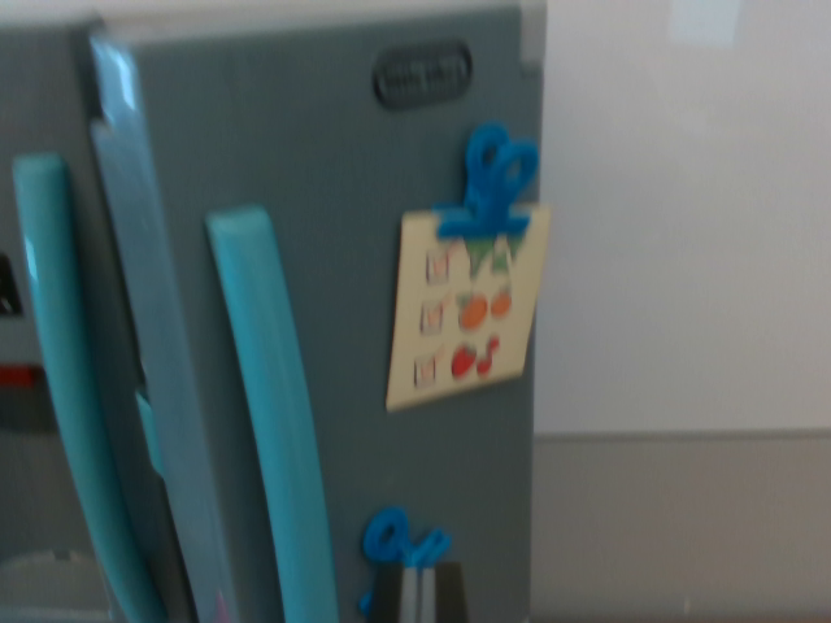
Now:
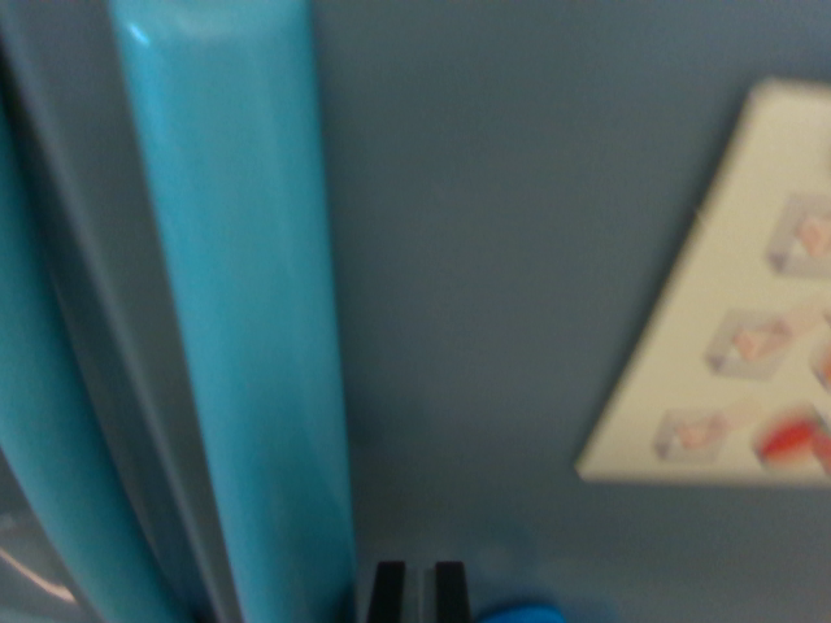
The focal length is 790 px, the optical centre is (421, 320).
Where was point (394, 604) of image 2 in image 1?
on the gripper
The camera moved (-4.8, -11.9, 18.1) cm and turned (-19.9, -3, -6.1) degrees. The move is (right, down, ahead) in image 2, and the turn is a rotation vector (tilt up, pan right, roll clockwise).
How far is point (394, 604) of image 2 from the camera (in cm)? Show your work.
In image 1: it moves with the camera, so can't triangulate
Estimated depth ~ 12.6 cm
